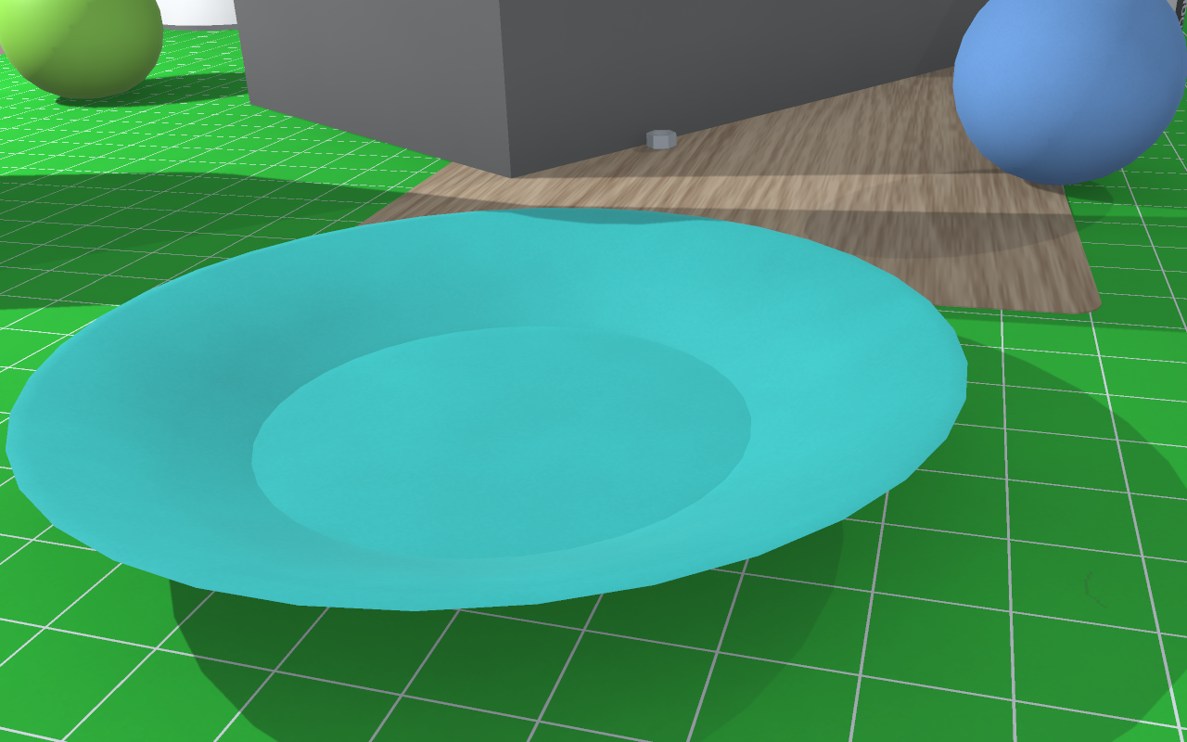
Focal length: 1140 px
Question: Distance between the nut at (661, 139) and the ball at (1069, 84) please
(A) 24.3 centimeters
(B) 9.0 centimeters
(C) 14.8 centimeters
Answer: (C)

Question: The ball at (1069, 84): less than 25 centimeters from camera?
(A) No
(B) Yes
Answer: (A)

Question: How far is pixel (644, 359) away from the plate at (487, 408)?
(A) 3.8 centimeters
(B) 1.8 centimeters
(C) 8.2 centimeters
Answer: (A)

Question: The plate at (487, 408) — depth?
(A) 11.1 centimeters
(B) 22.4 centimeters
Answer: (B)

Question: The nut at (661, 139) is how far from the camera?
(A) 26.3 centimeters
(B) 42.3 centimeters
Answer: (B)

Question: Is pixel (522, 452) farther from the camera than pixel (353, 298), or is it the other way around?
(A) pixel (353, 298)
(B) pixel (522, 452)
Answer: (A)

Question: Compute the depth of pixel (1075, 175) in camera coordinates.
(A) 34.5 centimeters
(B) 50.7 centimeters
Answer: (A)

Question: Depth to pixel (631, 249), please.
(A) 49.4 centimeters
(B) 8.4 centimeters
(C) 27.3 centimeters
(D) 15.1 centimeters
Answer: (C)

